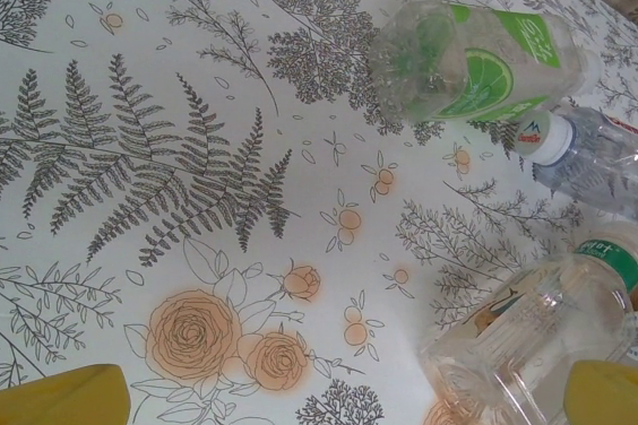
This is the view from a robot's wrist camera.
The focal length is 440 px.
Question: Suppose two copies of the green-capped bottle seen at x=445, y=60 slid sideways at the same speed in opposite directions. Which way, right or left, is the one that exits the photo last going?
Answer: Left.

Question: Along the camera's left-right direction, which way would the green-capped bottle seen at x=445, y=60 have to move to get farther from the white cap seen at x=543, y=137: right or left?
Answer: Left.

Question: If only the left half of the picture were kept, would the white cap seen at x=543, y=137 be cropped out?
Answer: Yes.

